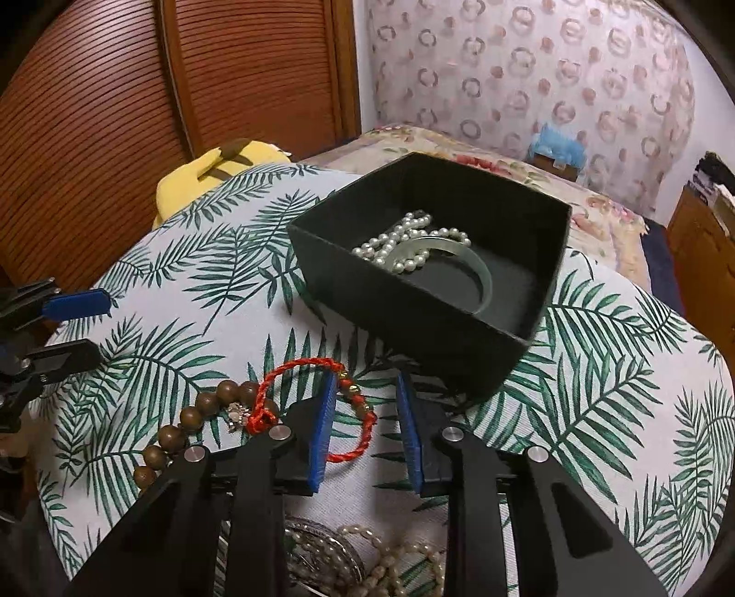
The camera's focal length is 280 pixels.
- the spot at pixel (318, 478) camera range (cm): 7
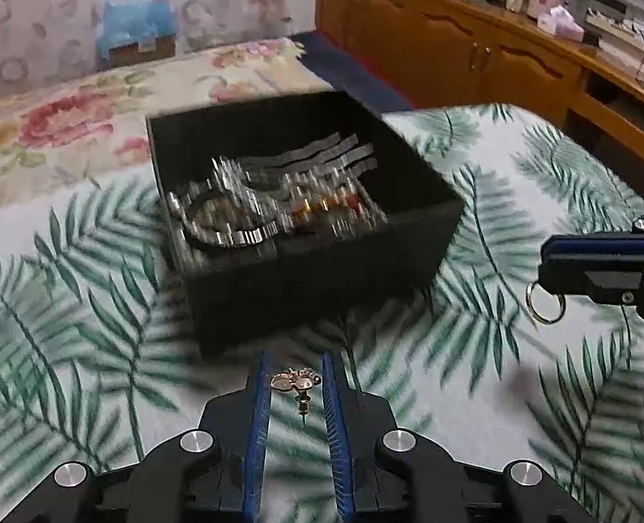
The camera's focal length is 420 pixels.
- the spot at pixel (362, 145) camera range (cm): 25
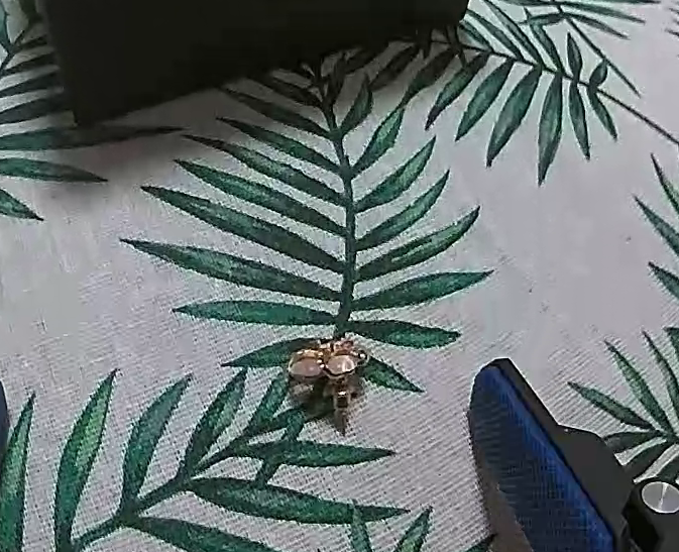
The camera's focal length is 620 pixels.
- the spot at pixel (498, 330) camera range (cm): 14
